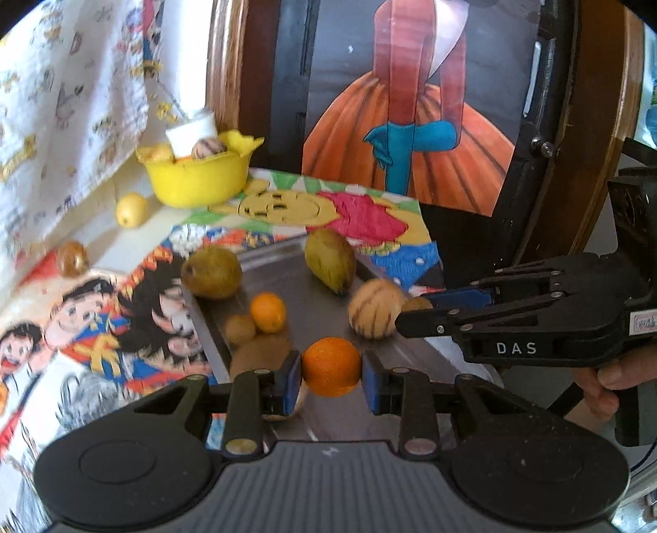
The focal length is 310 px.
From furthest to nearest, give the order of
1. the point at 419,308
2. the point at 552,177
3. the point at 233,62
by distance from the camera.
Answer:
1. the point at 552,177
2. the point at 233,62
3. the point at 419,308

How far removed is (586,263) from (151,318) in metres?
0.38

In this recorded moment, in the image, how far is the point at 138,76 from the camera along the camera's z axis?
32.8 centimetres

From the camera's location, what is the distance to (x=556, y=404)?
550 mm

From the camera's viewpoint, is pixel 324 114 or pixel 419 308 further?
pixel 324 114

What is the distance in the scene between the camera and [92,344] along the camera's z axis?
0.22 metres

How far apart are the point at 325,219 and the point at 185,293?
0.25 m

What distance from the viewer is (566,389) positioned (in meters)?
0.55

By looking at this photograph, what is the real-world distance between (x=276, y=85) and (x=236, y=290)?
24.82 inches

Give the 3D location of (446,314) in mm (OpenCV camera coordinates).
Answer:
(68, 18, 171)

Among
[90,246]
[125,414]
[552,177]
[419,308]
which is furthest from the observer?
[552,177]

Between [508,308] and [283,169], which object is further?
[283,169]

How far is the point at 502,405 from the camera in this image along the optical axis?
0.248 feet

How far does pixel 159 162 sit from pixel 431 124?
658mm

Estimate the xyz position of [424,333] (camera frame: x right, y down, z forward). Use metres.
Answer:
(0.058, 0.030, 0.183)

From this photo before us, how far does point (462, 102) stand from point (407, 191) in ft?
1.00

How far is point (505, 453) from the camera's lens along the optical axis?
0.166 ft

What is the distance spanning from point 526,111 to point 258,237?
81.2cm

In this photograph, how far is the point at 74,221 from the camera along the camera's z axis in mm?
318

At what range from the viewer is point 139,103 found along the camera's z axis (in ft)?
1.18

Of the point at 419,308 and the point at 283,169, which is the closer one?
the point at 419,308

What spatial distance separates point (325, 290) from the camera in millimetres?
326

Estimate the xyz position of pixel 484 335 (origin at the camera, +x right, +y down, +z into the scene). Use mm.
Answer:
(73, 24, 130)
